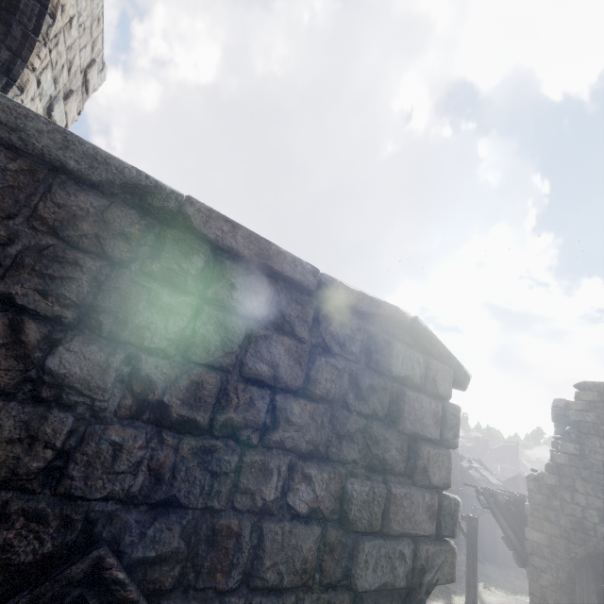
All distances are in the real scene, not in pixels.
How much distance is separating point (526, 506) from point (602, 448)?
11.7 ft

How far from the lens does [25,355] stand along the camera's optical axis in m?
1.56

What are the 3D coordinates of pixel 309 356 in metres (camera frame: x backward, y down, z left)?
(-2.50, 0.45, -0.06)

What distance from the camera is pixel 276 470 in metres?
2.18

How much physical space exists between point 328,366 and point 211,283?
1.19 metres

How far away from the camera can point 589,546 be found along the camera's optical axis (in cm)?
1030

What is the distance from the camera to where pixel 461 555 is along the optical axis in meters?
26.6

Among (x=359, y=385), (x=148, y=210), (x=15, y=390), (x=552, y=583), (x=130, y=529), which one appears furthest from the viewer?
(x=552, y=583)

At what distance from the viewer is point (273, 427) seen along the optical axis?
2.22 m

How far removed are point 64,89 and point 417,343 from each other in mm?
7195

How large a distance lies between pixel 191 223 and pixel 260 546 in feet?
7.38

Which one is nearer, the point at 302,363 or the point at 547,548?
the point at 302,363

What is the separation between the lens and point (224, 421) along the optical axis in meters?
2.04

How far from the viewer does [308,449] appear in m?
2.34

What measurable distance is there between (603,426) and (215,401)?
15.5 m

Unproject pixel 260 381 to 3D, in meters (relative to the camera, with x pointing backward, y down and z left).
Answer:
(-2.23, 0.59, 0.31)

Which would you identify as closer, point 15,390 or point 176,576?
point 15,390

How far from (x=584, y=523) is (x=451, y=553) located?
41.4ft

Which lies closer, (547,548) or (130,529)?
(130,529)

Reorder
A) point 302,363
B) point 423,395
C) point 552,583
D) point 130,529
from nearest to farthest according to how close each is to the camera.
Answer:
point 130,529
point 302,363
point 423,395
point 552,583

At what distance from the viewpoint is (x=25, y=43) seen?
3.98m

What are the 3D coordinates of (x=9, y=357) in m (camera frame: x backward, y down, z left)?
(-1.53, 0.28, 1.48)

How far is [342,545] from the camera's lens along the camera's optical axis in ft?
7.71
